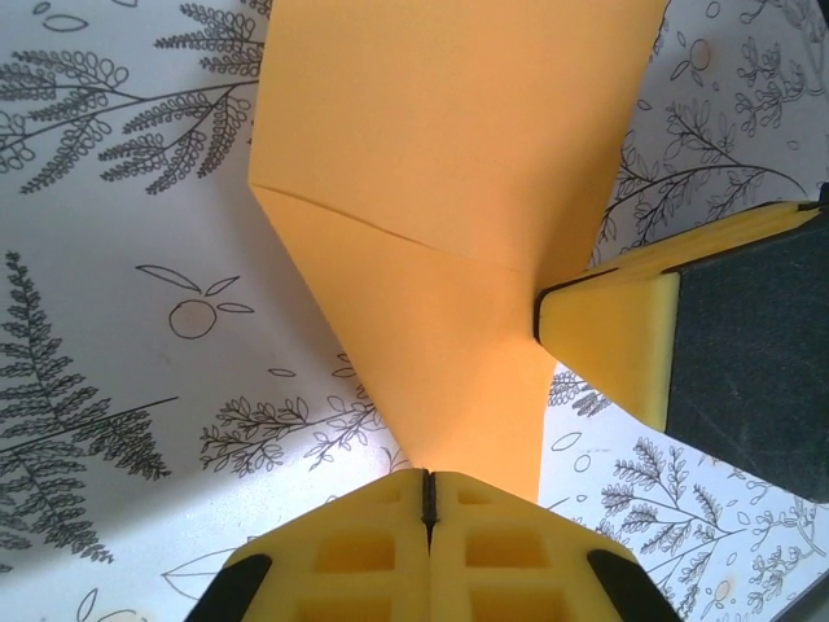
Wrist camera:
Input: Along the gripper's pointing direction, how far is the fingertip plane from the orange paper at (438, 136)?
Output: Roughly 5.1 centimetres
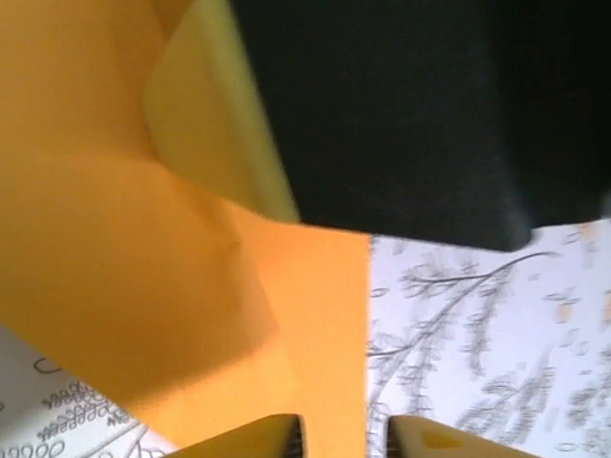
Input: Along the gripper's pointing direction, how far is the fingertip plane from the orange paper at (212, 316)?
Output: Roughly 3.4 centimetres
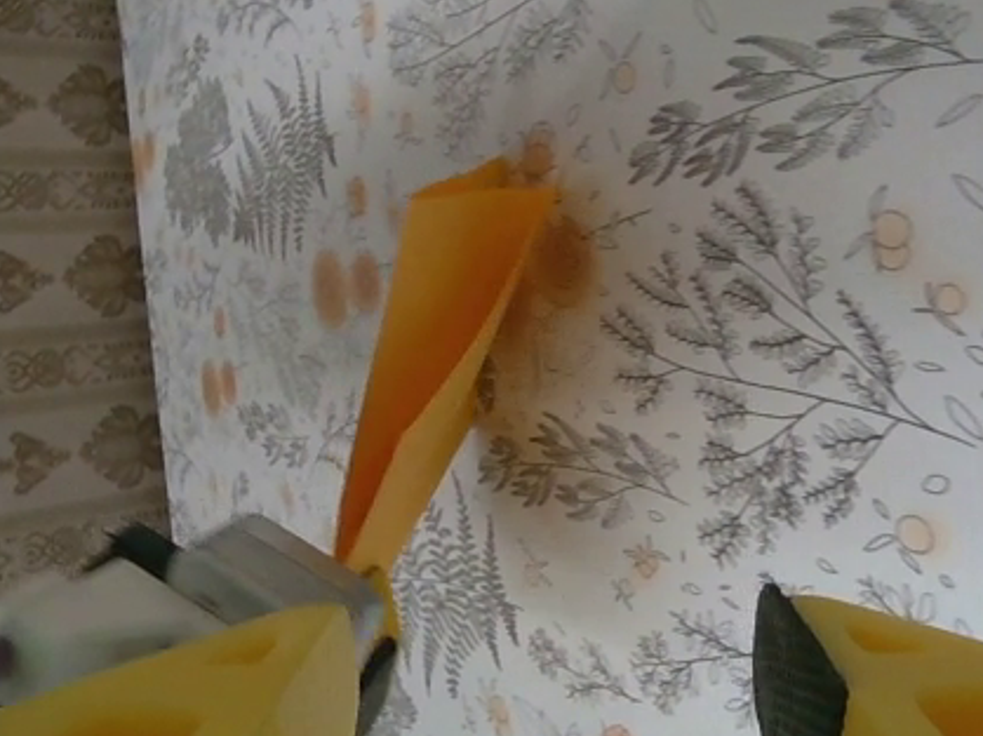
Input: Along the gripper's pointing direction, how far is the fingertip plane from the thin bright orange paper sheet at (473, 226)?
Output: Roughly 20.3 centimetres
